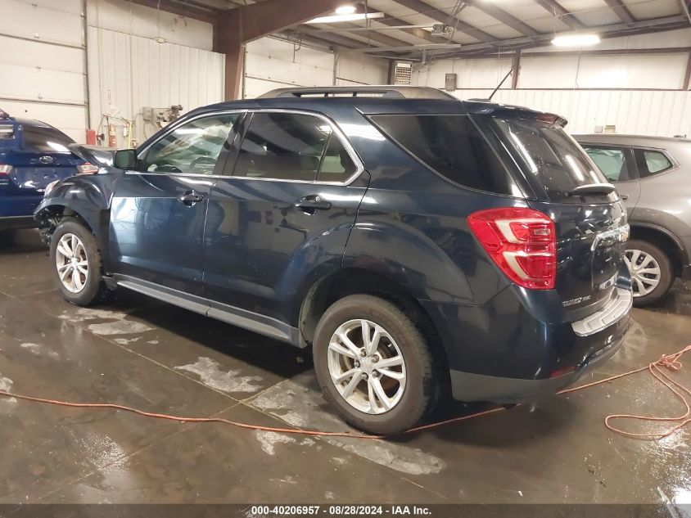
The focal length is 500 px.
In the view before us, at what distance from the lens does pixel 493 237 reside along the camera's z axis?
212cm

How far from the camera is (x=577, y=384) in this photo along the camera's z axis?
3.36 meters

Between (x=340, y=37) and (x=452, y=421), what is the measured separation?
13.7 metres

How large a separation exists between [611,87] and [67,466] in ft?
46.3

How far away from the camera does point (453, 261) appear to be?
7.21ft

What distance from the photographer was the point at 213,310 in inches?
126

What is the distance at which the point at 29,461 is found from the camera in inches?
87.8

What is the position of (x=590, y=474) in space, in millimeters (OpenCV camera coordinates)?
(1163, 1021, 2382)

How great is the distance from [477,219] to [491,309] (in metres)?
0.39

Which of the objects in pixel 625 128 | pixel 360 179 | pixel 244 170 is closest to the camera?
pixel 360 179

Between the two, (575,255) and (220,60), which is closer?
(575,255)

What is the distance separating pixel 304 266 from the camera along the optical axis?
2.64m

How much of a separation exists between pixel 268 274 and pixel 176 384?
904 mm

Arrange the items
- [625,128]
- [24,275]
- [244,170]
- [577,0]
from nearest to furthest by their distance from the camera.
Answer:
[244,170] → [24,275] → [577,0] → [625,128]

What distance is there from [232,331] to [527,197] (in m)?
2.54

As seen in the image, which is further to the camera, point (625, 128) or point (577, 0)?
point (625, 128)

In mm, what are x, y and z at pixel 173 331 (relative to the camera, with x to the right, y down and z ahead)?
(-1320, 558, 3845)

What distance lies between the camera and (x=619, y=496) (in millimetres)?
2233

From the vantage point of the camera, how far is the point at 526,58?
14.1m

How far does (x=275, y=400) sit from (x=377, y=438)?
670 mm

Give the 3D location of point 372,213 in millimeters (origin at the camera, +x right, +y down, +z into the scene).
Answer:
(132, -217, 2414)

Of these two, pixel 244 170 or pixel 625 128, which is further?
pixel 625 128

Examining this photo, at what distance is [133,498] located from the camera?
204cm
